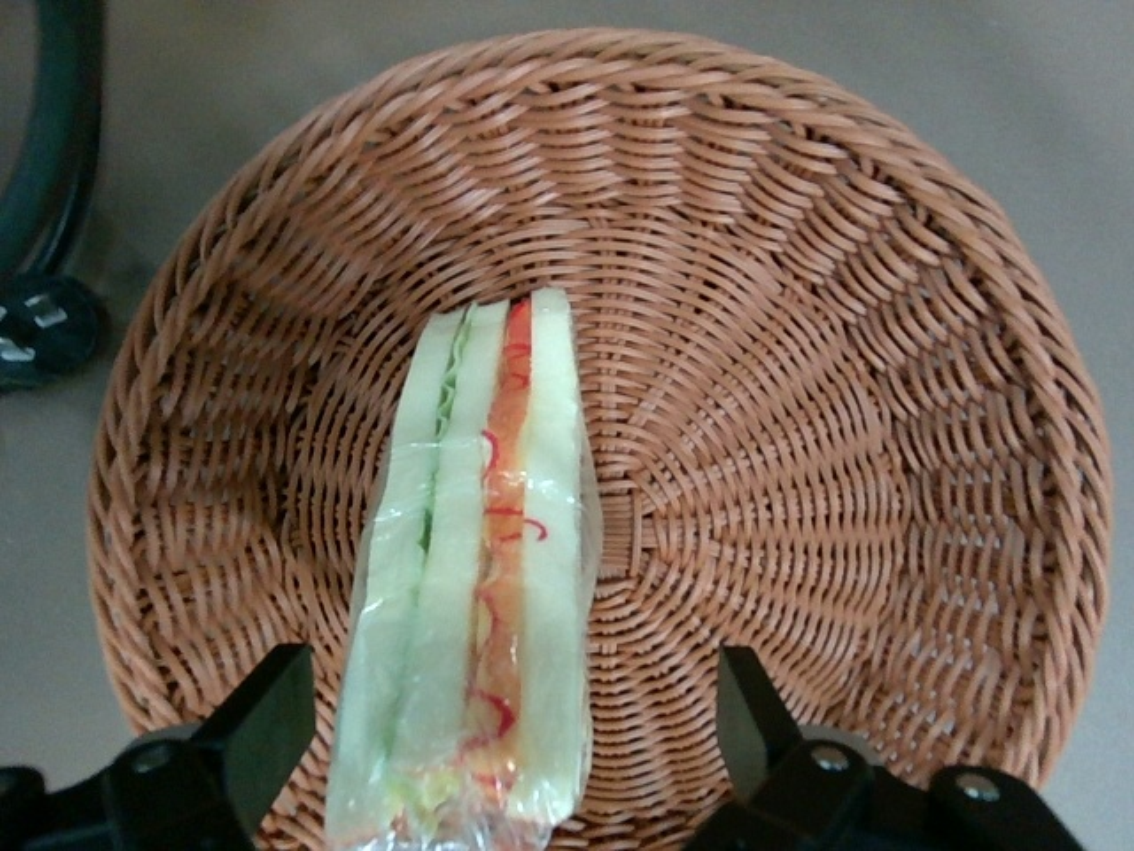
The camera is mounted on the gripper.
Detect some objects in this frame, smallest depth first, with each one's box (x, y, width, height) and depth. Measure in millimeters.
- wrapped sandwich: [326, 289, 275, 560], 133 mm
- brown wicker basket: [90, 30, 1021, 819], 230 mm

